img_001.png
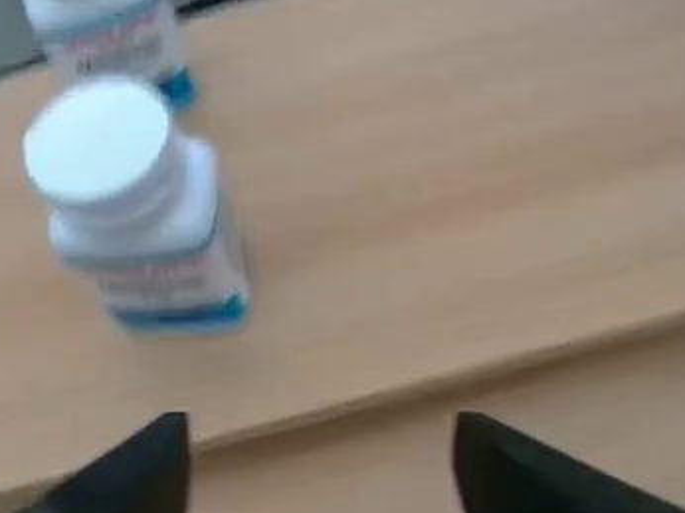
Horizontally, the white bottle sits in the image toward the left.
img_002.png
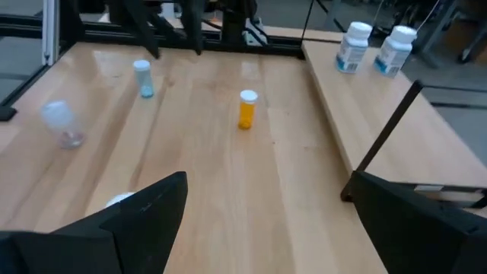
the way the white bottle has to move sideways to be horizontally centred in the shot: left.
